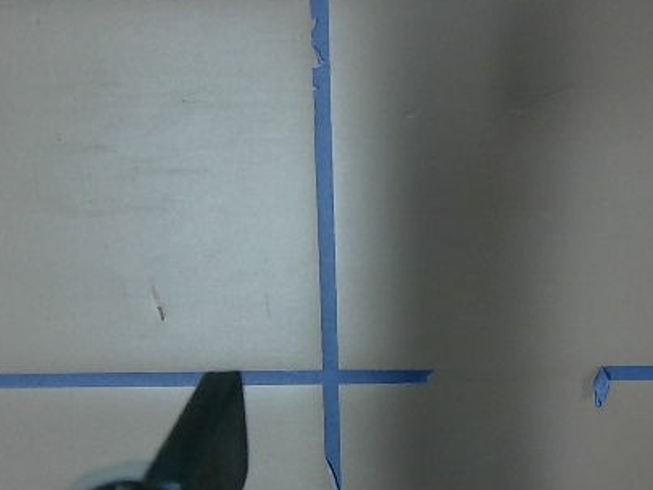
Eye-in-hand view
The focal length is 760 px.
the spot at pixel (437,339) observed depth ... 467 millimetres.
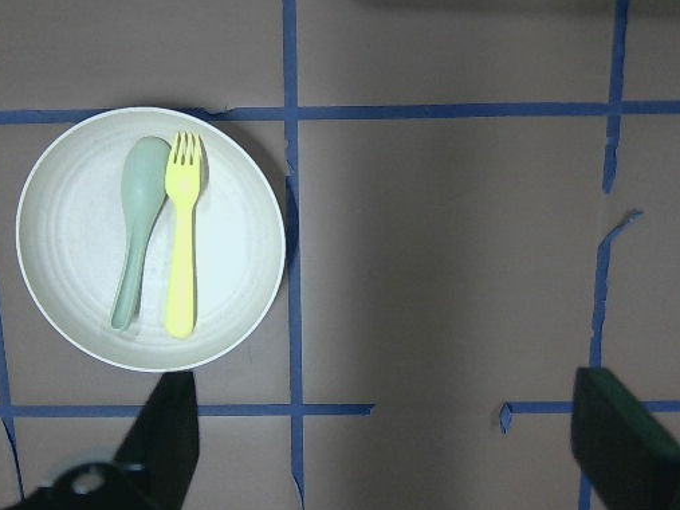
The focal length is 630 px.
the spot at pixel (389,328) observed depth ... 503 millimetres.
